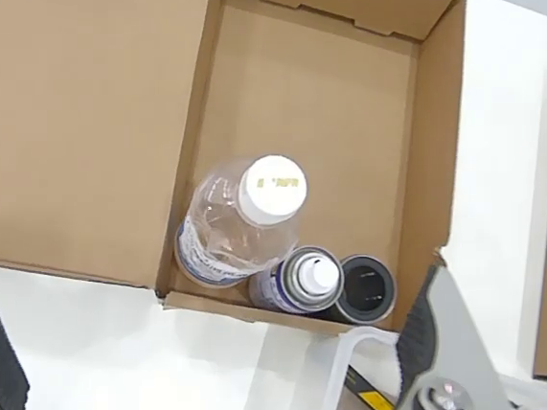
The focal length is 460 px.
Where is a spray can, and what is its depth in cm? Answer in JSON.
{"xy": [302, 278], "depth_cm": 29.7}
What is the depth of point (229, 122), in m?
0.410
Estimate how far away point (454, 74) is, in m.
0.397
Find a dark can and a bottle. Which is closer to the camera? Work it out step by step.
Dark can: pixel (364, 289), depth ~ 33.7 cm
Bottle: pixel (248, 220), depth ~ 22.8 cm
Depths: 22.8 < 33.7
Answer: bottle
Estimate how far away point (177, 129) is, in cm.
33.5
